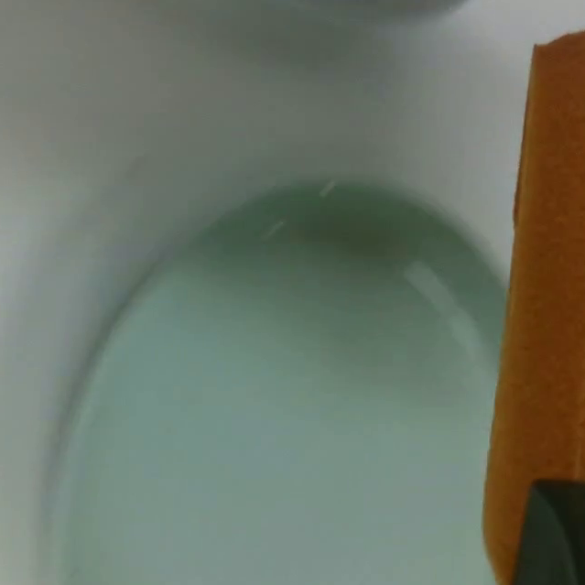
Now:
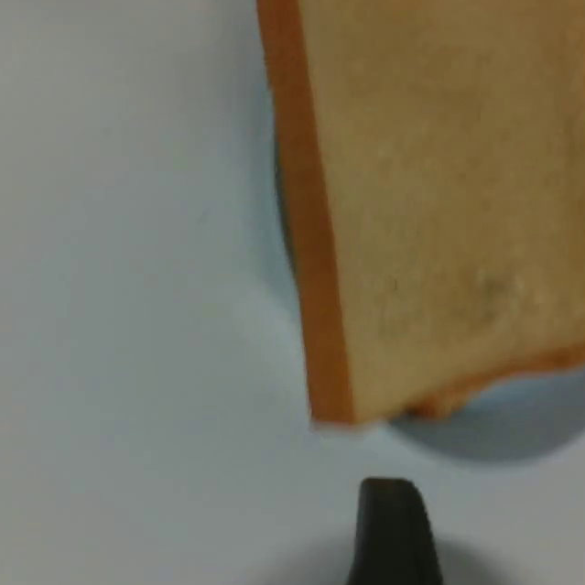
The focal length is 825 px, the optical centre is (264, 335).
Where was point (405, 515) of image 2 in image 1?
on the gripper
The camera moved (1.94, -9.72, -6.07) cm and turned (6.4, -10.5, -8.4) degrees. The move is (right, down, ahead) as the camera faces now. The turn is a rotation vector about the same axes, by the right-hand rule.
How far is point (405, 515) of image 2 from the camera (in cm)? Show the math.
In image 1: it moves with the camera, so can't triangulate
Depth by eye ≈ 10.2 cm
